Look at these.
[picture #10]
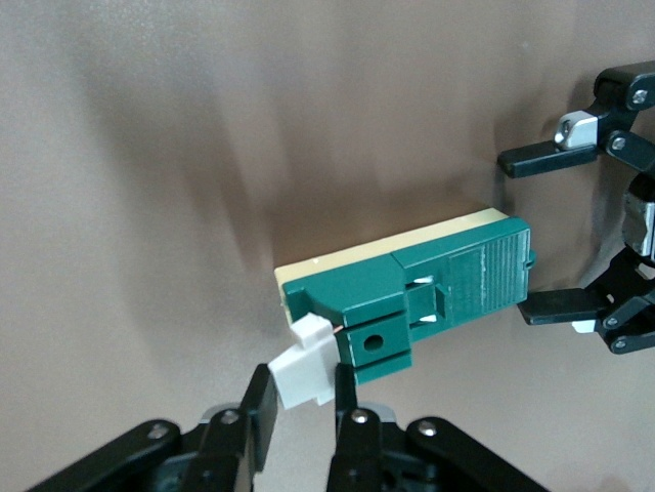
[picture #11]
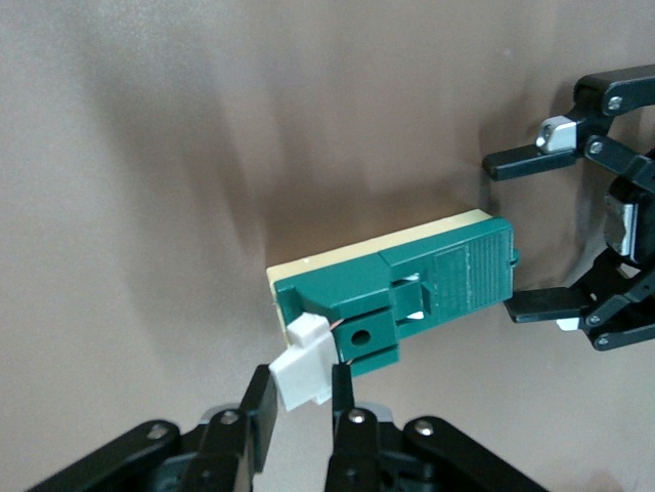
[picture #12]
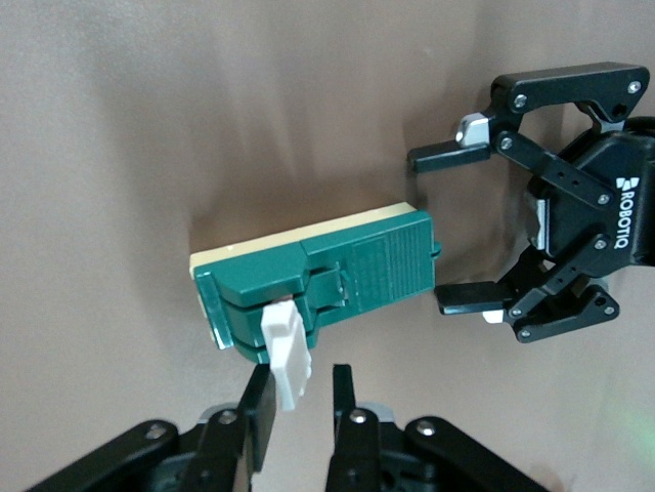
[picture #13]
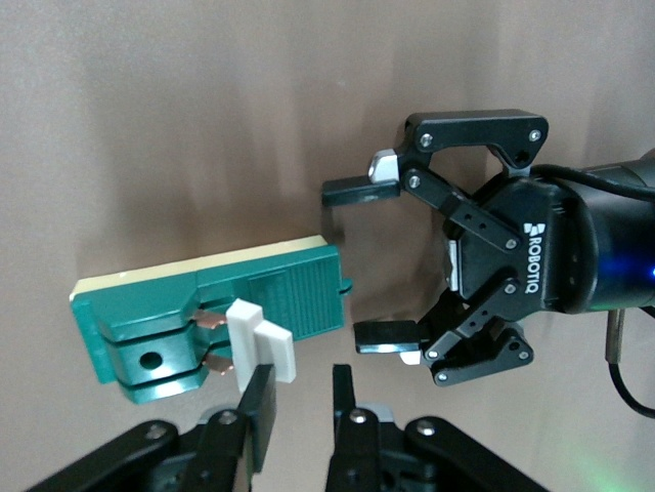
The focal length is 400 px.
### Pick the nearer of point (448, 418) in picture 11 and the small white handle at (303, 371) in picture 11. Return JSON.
{"answer": "small white handle at (303, 371) in picture 11"}

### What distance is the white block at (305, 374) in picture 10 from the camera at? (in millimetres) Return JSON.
{"answer_mm": 156}

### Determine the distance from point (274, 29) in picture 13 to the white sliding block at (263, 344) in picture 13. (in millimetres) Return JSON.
{"answer_mm": 136}

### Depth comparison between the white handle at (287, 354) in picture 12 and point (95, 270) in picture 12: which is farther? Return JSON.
{"answer": "point (95, 270) in picture 12"}

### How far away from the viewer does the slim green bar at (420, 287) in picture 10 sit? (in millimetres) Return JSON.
{"answer_mm": 177}

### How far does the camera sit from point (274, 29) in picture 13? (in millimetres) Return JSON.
{"answer_mm": 174}

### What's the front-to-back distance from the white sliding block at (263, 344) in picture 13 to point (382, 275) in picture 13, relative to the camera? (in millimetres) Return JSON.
{"answer_mm": 80}

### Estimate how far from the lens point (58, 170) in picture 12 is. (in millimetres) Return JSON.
{"answer_mm": 168}

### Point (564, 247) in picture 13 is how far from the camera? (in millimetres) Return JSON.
{"answer_mm": 185}

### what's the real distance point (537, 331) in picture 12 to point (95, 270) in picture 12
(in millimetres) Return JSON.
{"answer_mm": 243}

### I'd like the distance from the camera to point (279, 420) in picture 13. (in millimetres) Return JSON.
{"answer_mm": 250}

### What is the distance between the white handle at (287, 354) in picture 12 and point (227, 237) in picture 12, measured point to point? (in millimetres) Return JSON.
{"answer_mm": 75}

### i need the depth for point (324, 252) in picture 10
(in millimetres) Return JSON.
{"answer_mm": 193}

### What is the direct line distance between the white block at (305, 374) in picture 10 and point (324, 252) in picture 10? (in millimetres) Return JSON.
{"answer_mm": 61}

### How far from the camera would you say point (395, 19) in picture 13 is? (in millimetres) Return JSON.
{"answer_mm": 189}

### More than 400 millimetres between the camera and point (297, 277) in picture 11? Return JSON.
{"answer": false}

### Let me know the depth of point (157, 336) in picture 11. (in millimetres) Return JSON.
{"answer_mm": 195}

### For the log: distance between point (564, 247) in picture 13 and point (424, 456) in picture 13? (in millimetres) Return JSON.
{"answer_mm": 131}

